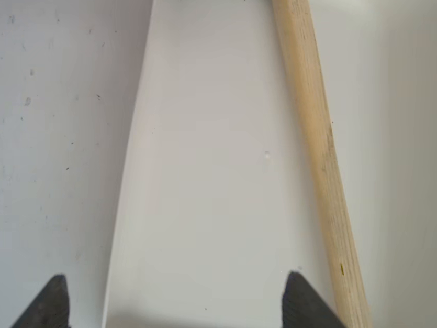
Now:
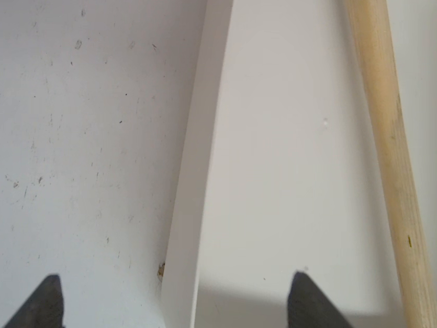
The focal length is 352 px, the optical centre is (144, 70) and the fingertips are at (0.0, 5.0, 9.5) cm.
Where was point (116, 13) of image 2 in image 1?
[63, 70]
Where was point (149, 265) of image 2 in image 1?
[94, 299]
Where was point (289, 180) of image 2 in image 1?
[227, 214]
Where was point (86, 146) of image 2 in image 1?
[36, 193]
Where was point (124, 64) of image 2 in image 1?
[70, 115]
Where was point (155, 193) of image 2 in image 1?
[99, 232]
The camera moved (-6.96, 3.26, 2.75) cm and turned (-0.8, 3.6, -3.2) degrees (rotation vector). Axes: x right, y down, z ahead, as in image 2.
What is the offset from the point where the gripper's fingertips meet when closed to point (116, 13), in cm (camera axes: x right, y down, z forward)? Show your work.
Same point in image 1: (63, 70)
Lens distortion: small
Corrected for the turn = (63, 70) rotated by (0.8, -3.6, 3.2) degrees = (40, 60)
Disparity in x = 40 - 116 = -76 px
Pixels from centre = 40 - 144 = -104 px
Depth = (focal length * move right - pixels from centre * move ahead) / disparity = (352 * (-6.96) - (-104) * 2.75) / (-76) = (-2449.92 - (-286)) / (-76) = -2163.92 / (-76) = 28.5 cm
Right of the camera ≈ -2.2 cm
Down from the camera ≈ -4.3 cm
Offset = (right, down, depth) - fingertips = (-2.2, -4.3, 28.5) - (0.0, 5.0, 9.5) = (-2.2, -9.3, 19.0) cm
Between the fingers? no
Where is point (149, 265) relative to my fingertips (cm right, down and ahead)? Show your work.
Same point in image 1: (94, 299)
Lens distortion: small
Corrected for the turn = (94, 299) rotated by (0.8, -3.6, 3.2) degrees = (59, 291)
Disparity in x = 59 - 149 = -90 px
Pixels from centre = 59 - 144 = -85 px
Depth = (focal length * move right - pixels from centre * move ahead) / disparity = (352 * (-6.96) - (-85) * 2.75) / (-90) = (-2449.92 - (-233.75)) / (-90) = -2216.17 / (-90) = 24.6 cm
Right of the camera ≈ 0.4 cm
Down from the camera ≈ 12.7 cm
Offset = (right, down, depth) - fingertips = (0.4, 12.7, 24.6) - (0.0, 5.0, 9.5) = (0.4, 7.7, 15.1) cm
Between the fingers? no
